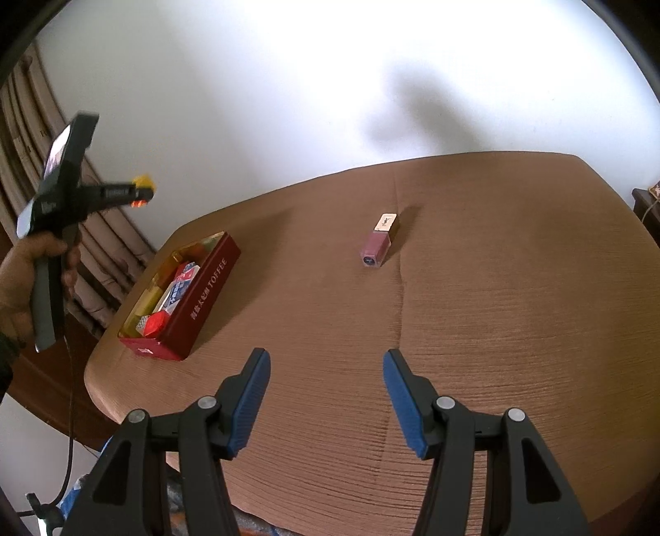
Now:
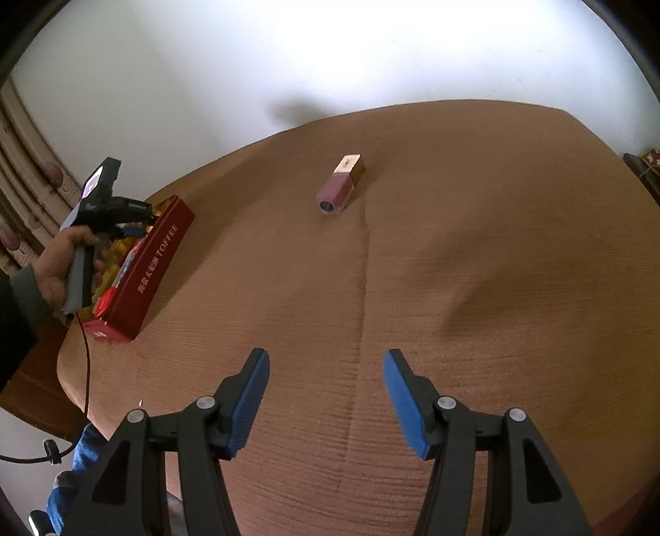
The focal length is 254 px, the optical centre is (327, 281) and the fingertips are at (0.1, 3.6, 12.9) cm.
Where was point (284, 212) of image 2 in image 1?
[330, 261]
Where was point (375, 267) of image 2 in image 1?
[409, 315]
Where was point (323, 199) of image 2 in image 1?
[366, 255]
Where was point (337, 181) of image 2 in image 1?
[378, 238]
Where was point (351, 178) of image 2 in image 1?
[389, 236]
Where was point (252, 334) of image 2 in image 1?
[301, 364]
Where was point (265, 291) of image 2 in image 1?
[314, 330]
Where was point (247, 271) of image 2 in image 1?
[297, 311]
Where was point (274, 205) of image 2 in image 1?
[319, 253]
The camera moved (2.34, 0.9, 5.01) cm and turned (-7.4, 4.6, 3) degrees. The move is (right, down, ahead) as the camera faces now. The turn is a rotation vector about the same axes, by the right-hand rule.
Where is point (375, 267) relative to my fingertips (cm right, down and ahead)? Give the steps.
In image 1: (409, 315)
Lens distortion: too large to triangulate
Estimated depth: about 19.8 cm
Right of the camera = (x - centre x) * depth / focal length = (375 - 327) * 19.8 / 254 = 3.7 cm
Down from the camera = (y - centre y) * depth / focal length = (267 - 281) * 19.8 / 254 = -1.1 cm
From the fingertips = (right, down, depth) - fingertips = (3.7, -1.1, 19.8) - (0.1, 3.6, 12.9) = (3.6, -4.7, 6.9) cm
If I closed now, would that point be between the fingertips? no
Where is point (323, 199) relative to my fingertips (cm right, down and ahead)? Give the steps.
In image 1: (366, 255)
Lens distortion: small
Without the rotation = (366, 255) rotated by (7.4, -4.6, -3) degrees = (344, 220)
Disparity in x = 344 - 323 = 21 px
Pixels from centre = 344 - 327 = 17 px
Depth = (focal length * move right - pixels from centre * move ahead) / disparity = (254 * 2.34 - 17 * 5.01) / 21 = (594.36 - 85.17) / 21 = 509.19 / 21 = 24.2 cm
Right of the camera: about -0.4 cm
Down from the camera: about -8.1 cm
From the fingertips = (right, down, depth) - fingertips = (-0.4, -8.1, 24.2) - (0.1, 3.6, 12.9) = (-0.5, -11.7, 11.3) cm
If I closed now, would that point be between the fingertips? no
